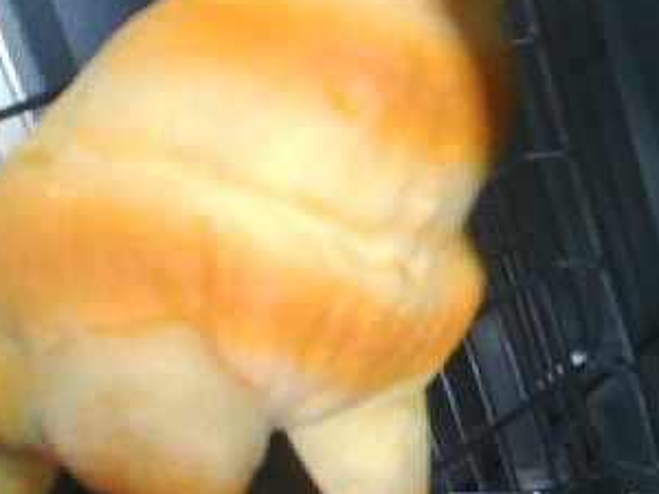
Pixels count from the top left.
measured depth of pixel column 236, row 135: 4.0 inches
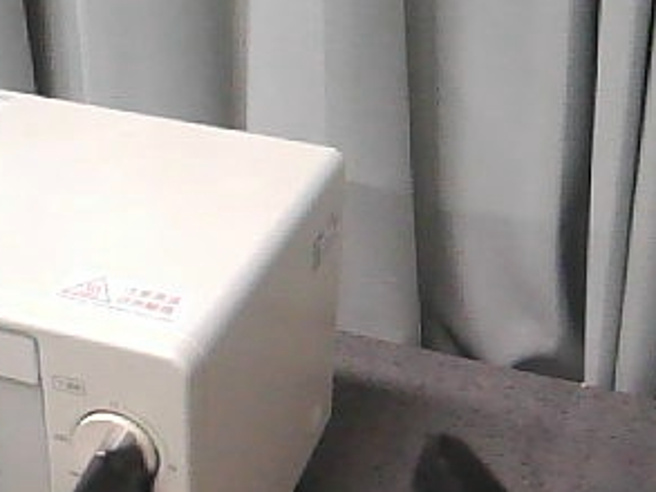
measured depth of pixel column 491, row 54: 27.9 inches
